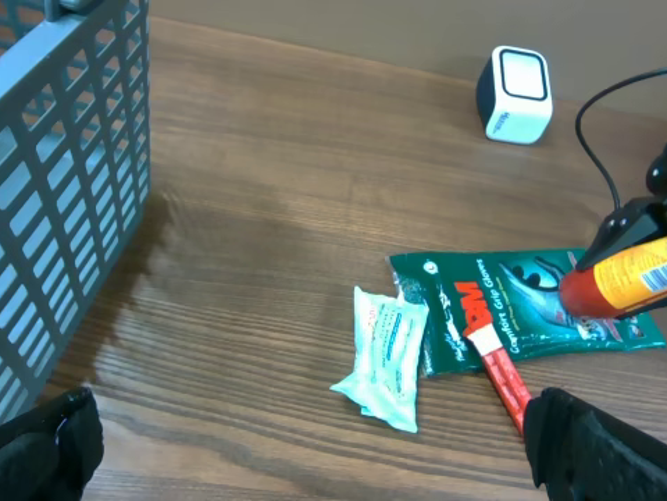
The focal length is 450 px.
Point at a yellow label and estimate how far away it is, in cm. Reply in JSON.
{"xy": [641, 273], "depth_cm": 41.2}
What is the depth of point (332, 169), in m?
0.579
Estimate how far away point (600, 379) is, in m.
0.467
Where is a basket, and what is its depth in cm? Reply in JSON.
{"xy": [10, 78], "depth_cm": 18.7}
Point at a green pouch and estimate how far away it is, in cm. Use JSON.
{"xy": [517, 277], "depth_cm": 50.8}
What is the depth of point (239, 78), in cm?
65.5
